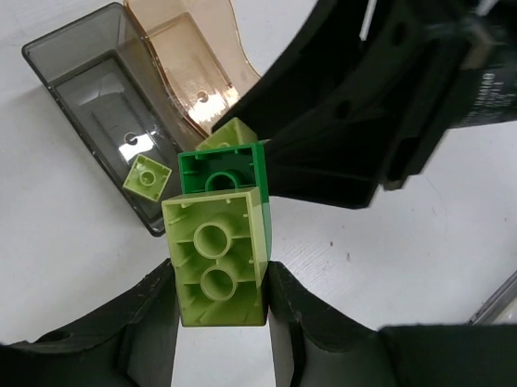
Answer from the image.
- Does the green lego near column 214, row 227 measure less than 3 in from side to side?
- yes
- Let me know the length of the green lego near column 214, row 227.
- It's 1.9 in long.
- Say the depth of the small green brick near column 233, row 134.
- Roughly 7.8 in.
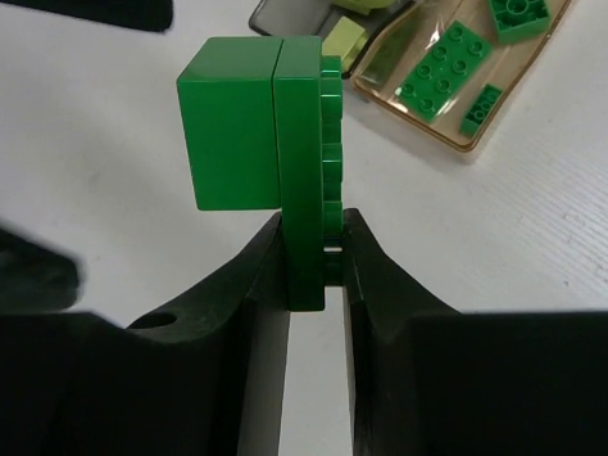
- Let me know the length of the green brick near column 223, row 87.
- It's 1.7 in long.
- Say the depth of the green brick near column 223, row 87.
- Roughly 4.0 in.
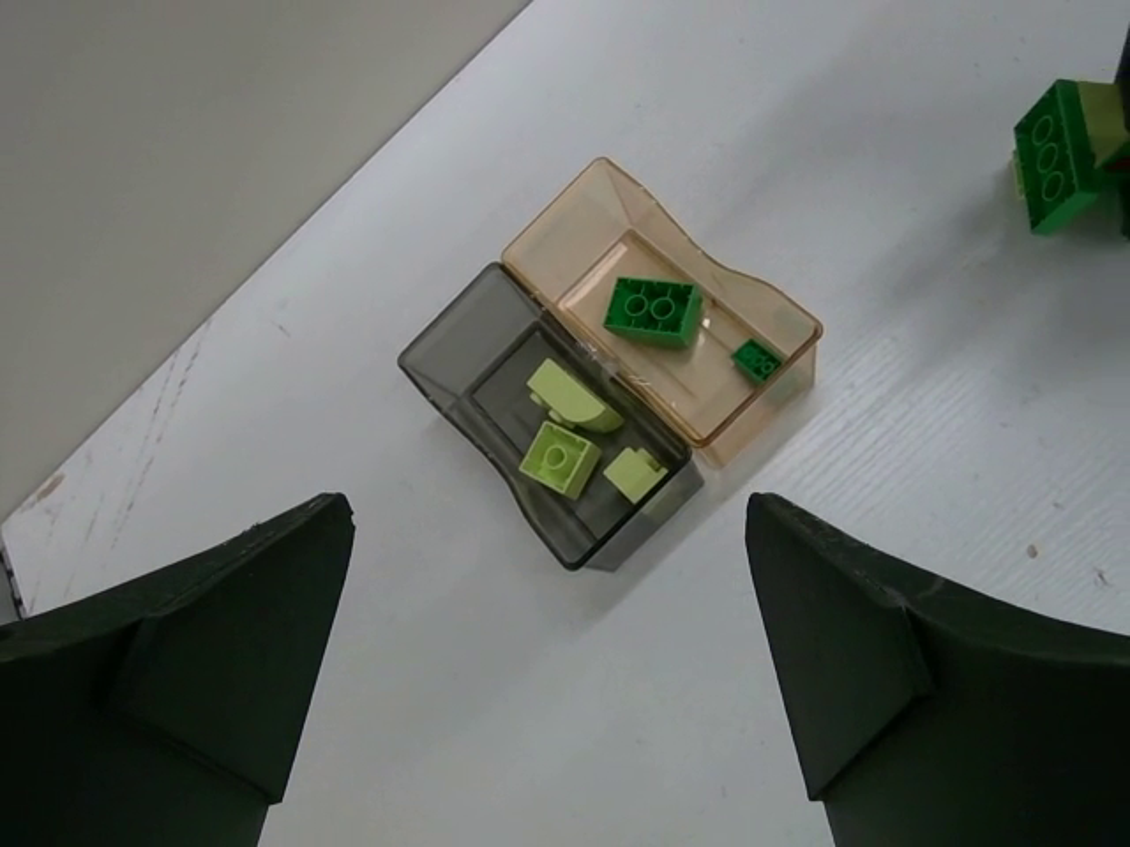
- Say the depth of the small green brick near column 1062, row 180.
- Roughly 12.2 in.
